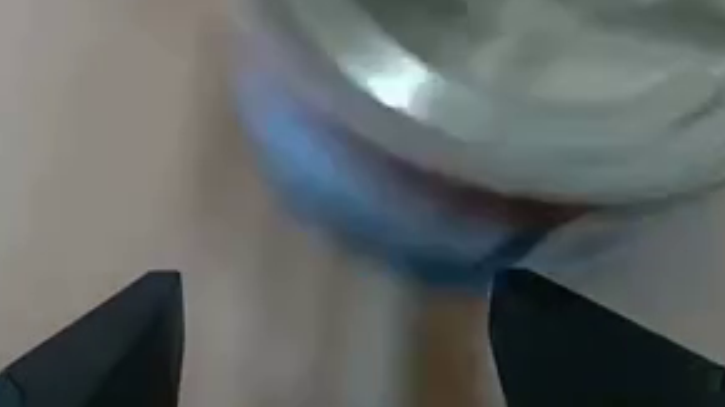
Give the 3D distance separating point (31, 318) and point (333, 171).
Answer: Roughly 5.2 cm in a straight line.
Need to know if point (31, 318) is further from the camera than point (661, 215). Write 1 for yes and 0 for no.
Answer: 0
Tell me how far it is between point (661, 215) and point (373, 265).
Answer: Best guess: 4.9 cm.
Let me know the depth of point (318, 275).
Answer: It's about 12.6 cm away.
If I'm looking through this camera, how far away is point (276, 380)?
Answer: Point (276, 380) sits about 11.9 cm away.
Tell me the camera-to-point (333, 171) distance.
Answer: Around 10.1 cm.
